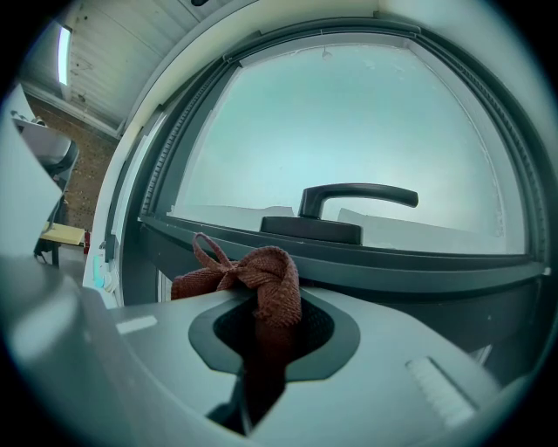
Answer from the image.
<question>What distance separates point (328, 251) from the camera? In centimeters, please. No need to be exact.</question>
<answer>10</answer>
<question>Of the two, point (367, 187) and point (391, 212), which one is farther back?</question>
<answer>point (391, 212)</answer>
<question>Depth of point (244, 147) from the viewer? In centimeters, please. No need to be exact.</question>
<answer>26</answer>
